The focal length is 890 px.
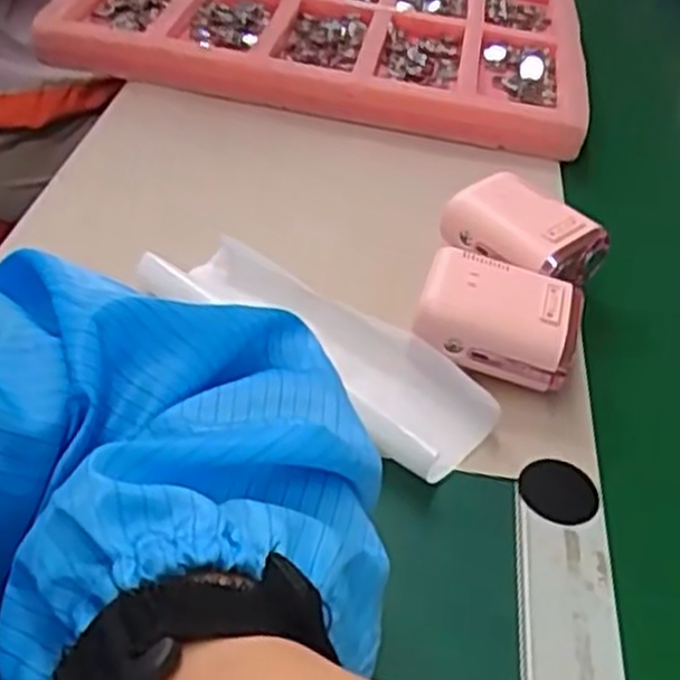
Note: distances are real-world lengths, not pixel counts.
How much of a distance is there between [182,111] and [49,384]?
1.578ft

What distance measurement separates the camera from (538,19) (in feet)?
3.056

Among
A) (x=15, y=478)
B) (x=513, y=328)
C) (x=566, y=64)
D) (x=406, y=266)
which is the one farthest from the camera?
(x=566, y=64)

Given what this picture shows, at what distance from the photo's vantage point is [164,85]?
708mm

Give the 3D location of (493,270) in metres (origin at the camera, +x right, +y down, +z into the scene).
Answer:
(0.084, -0.038, 0.485)

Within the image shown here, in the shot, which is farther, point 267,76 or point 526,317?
point 267,76

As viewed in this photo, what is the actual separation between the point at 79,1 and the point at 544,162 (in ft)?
1.449

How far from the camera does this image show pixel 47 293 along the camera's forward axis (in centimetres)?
29.6

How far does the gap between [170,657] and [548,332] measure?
0.331 meters

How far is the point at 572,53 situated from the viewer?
2.653 ft

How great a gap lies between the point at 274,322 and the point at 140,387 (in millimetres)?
73

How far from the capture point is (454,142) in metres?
0.690

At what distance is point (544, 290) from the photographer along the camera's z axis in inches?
18.67

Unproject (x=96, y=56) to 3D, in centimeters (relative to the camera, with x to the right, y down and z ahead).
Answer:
(-19.4, -22.6, 70.8)

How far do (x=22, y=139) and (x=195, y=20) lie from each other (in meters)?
0.327

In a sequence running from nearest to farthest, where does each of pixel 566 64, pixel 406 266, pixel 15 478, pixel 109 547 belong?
1. pixel 109 547
2. pixel 15 478
3. pixel 406 266
4. pixel 566 64

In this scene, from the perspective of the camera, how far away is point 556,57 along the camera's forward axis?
0.798 m

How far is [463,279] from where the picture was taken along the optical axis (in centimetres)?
47.7

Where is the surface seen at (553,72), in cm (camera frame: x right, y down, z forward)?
(19.2, -24.1, 78.9)

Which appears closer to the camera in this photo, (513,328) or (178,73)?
(513,328)

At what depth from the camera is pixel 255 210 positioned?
0.682 metres

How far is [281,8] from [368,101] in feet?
0.639

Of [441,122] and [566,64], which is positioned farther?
[566,64]
